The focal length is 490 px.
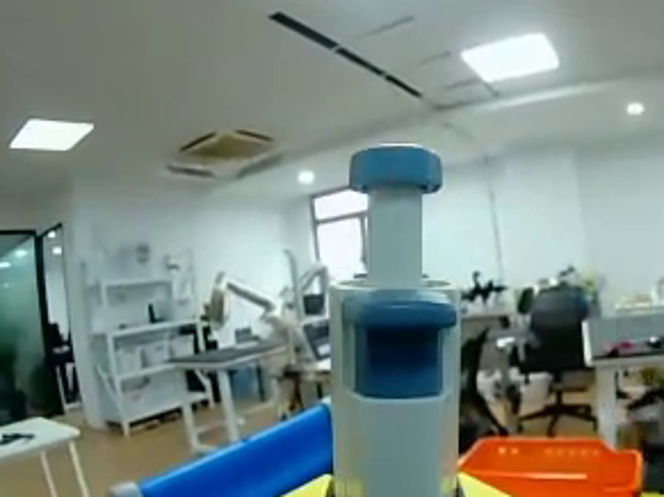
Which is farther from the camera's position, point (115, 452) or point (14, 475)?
point (115, 452)

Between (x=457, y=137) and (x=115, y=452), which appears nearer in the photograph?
(x=115, y=452)

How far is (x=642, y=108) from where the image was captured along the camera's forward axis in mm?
3860

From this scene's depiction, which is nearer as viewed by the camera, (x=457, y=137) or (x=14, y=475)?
(x=14, y=475)

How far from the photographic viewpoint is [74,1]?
75.04 inches

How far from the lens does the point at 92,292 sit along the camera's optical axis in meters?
4.477

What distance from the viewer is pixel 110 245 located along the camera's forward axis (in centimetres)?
472.1

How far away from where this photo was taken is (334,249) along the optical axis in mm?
6328

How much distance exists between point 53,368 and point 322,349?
172.89 inches

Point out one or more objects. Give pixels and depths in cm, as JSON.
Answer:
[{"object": "pipette", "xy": [393, 482], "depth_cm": 8.3}]

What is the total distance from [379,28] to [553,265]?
355.4cm

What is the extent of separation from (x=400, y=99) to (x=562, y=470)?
3580 mm

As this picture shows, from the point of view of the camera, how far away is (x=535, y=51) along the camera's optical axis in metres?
2.935

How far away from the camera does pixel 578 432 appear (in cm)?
263.8

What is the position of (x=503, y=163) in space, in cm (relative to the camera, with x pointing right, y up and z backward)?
(197.4, 103.5, -538.5)

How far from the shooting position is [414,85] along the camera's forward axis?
3614 mm

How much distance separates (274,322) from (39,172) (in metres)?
3.034

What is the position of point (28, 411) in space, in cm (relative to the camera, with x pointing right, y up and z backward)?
(-374.5, -181.8, -480.0)
